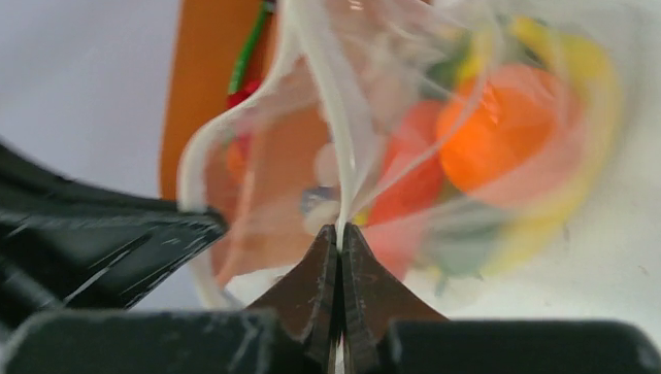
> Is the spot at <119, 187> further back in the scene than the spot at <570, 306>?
yes
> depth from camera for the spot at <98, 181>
0.760 m
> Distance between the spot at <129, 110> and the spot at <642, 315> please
0.770 m
